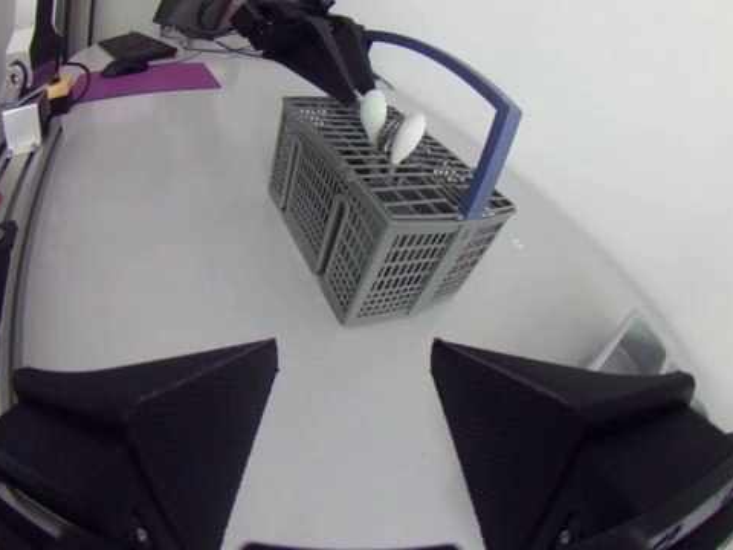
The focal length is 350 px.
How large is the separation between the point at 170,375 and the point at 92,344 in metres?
0.222

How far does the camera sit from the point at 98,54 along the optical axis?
67.5 cm

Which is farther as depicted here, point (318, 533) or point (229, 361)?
point (318, 533)

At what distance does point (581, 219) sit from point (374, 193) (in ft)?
2.050

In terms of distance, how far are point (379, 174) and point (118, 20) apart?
259.3cm

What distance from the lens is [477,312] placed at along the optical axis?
14.20 inches

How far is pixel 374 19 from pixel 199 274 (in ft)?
3.706

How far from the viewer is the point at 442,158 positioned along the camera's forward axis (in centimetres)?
31.7

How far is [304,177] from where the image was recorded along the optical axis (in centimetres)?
30.3

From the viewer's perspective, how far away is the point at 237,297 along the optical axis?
0.924 feet

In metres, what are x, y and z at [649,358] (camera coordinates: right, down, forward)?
(0.387, 0.120, 0.348)

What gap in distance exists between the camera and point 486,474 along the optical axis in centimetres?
7.3

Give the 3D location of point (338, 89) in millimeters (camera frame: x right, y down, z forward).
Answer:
(-22, -147, 247)

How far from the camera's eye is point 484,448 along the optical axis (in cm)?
7.5

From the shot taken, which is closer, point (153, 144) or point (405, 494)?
point (405, 494)

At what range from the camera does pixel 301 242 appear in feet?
1.102

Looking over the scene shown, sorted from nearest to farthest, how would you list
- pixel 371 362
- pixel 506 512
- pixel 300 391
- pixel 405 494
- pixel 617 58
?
pixel 506 512
pixel 405 494
pixel 300 391
pixel 371 362
pixel 617 58

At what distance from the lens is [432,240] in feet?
0.837

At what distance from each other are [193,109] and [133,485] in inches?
25.08

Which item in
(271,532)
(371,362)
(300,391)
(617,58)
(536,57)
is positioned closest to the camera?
(271,532)

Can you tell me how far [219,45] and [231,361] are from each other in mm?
1259

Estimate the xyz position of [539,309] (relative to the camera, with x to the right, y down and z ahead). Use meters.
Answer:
(0.220, 0.046, 0.401)

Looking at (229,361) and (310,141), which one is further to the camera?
(310,141)
